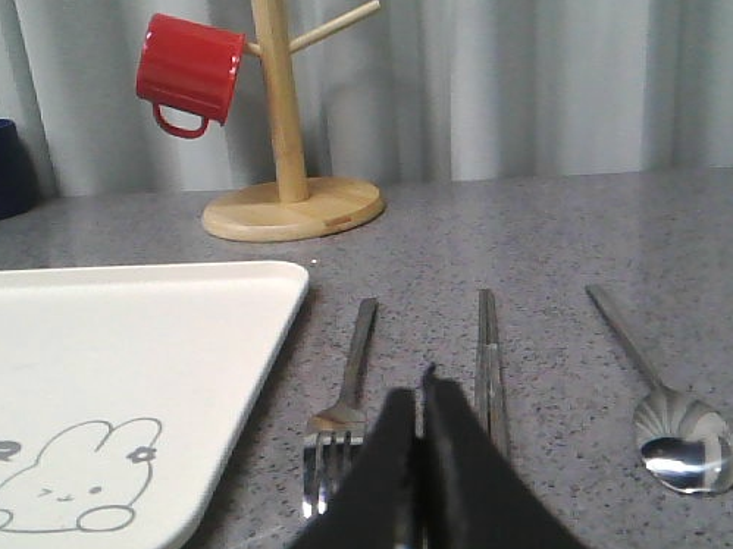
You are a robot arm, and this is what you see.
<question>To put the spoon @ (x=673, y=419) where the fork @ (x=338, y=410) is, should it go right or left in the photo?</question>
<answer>left</answer>
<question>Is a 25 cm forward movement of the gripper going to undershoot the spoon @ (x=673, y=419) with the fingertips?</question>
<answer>no</answer>
